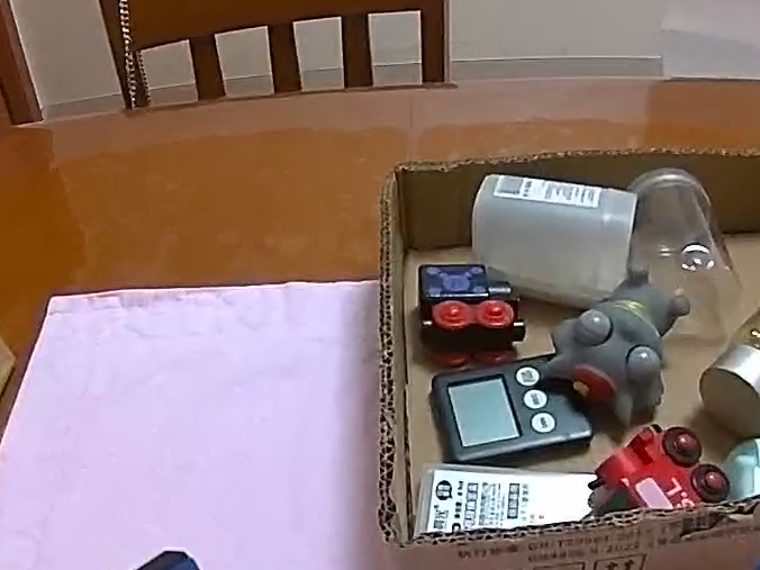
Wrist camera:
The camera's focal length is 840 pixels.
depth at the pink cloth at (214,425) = 0.415 m
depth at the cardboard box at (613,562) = 0.306 m
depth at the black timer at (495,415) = 0.384 m
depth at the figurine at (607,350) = 0.375 m
